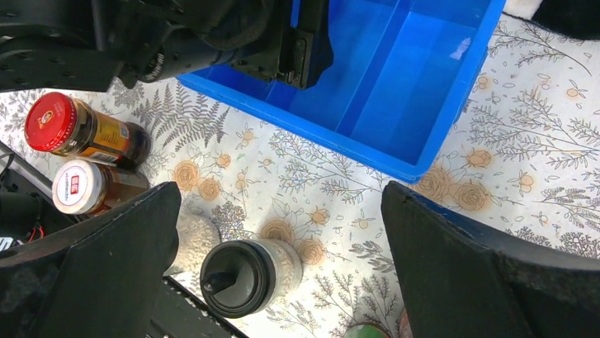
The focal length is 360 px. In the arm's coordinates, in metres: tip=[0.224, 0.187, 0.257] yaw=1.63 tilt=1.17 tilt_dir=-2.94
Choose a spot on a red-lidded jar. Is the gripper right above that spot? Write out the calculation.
Red-lidded jar: pixel (69, 130)
Spot straight below the gripper: (359, 221)
Gap right in the image ≈ -0.273 m
Gap up in the image ≈ 0.091 m
Image right, in the arm's axes = (cos(yaw), sin(yaw)) = (cos(1.63), sin(1.63)) = (-0.059, 0.998)
Image up, in the arm's axes = (-sin(yaw), cos(yaw)) = (-0.998, -0.059)
Move = gap right * image right + gap up * image up = -0.273 * (-0.059, 0.998) + 0.091 * (-0.998, -0.059) = (-0.075, -0.278) m
New position = tip + move = (0.224, 0.187) + (-0.075, -0.278) = (0.149, -0.091) m
Length of the move = sqrt((-0.075)^2 + (-0.278)^2) = 0.288 m
Lined up (within 0.02 m)? 0.288 >= 0.02, so no
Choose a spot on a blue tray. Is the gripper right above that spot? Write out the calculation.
Blue tray: pixel (417, 5)
Spot straight below the gripper: (359, 221)
Gap right in the image ≈ 0.082 m
Gap up in the image ≈ 0.231 m
Image right, in the arm's axes = (cos(yaw), sin(yaw)) = (cos(1.63), sin(1.63)) = (-0.059, 0.998)
Image up, in the arm's axes = (-sin(yaw), cos(yaw)) = (-0.998, -0.059)
Move = gap right * image right + gap up * image up = 0.082 * (-0.059, 0.998) + 0.231 * (-0.998, -0.059) = (-0.235, 0.068) m
New position = tip + move = (0.224, 0.187) + (-0.235, 0.068) = (-0.011, 0.255) m
Length of the move = sqrt((-0.235)^2 + 0.068^2) = 0.245 m
Lined up (within 0.02 m)? 0.245 >= 0.02, so no
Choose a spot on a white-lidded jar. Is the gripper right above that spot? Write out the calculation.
White-lidded jar: pixel (93, 187)
Spot straight below the gripper: (359, 221)
Gap right in the image ≈ -0.269 m
Gap up in the image ≈ 0.038 m
Image right, in the arm's axes = (cos(yaw), sin(yaw)) = (cos(1.63), sin(1.63)) = (-0.059, 0.998)
Image up, in the arm's axes = (-sin(yaw), cos(yaw)) = (-0.998, -0.059)
Move = gap right * image right + gap up * image up = -0.269 * (-0.059, 0.998) + 0.038 * (-0.998, -0.059) = (-0.022, -0.271) m
New position = tip + move = (0.224, 0.187) + (-0.022, -0.271) = (0.202, -0.084) m
Length of the move = sqrt((-0.022)^2 + (-0.271)^2) = 0.272 m
Lined up (within 0.02 m)? 0.272 >= 0.02, so no
